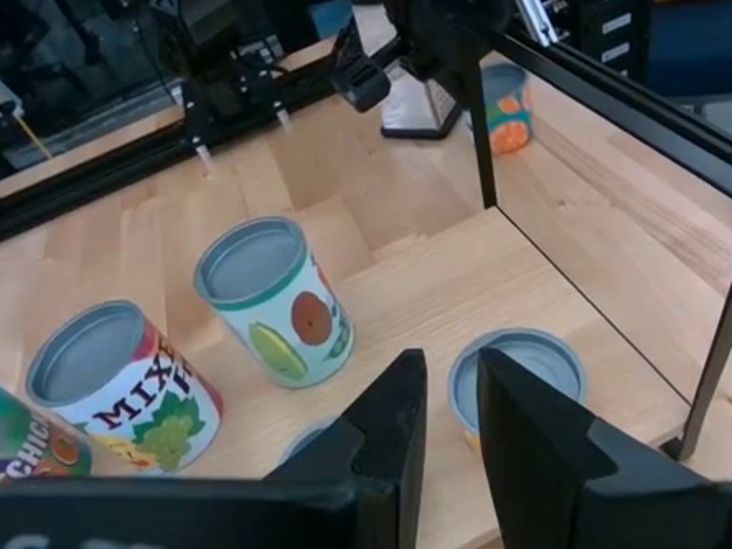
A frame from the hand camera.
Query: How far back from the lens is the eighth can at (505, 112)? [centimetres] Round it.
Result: 49 centimetres.
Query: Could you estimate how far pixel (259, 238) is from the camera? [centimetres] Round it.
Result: 31 centimetres.
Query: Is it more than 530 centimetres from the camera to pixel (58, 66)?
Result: no
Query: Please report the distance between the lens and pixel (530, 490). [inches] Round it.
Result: Somewhere near 3 inches.
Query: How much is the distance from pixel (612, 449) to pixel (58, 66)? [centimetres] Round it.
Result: About 353 centimetres apart.
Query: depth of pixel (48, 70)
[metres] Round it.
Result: Close to 2.93 metres.
